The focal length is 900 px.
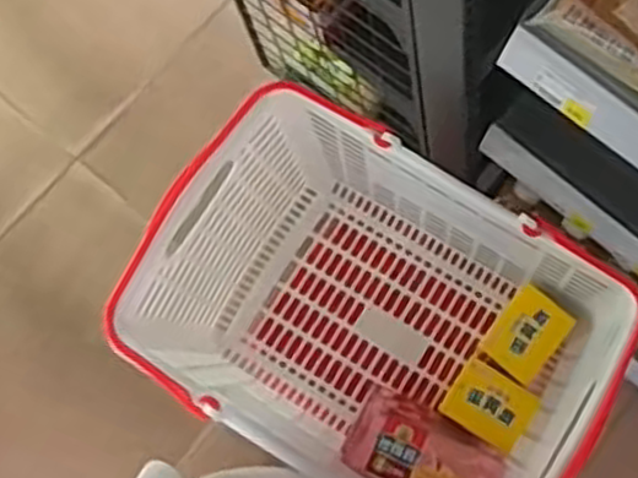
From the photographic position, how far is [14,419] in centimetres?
146.9

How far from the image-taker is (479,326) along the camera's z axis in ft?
3.26

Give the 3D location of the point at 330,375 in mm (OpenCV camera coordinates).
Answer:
(16, 153, 1019)

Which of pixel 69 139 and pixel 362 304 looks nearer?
pixel 362 304

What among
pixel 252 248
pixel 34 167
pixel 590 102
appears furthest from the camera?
pixel 34 167

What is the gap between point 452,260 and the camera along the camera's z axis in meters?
0.99

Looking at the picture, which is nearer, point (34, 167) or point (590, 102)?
point (590, 102)

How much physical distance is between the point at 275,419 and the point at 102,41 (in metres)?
0.92

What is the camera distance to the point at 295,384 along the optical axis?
1.02 meters

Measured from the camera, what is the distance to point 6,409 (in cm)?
147.2

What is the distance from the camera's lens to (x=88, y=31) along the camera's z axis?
158.5cm

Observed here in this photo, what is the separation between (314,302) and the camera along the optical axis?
1.03 meters

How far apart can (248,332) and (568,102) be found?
46.5 cm

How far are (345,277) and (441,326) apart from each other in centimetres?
12.2

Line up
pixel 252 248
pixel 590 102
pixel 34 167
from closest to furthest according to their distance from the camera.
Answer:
pixel 590 102
pixel 252 248
pixel 34 167

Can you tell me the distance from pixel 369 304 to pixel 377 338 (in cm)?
3.9

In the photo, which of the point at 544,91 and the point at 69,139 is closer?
the point at 544,91

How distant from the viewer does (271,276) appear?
1.04m

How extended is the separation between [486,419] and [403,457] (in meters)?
0.09

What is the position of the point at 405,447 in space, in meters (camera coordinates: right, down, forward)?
(0.084, 0.200, 0.860)

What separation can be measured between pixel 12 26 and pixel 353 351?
0.94m

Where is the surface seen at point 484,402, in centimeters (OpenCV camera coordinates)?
(16.4, 16.3, 88.0)

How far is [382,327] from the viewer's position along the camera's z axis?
3.330 ft
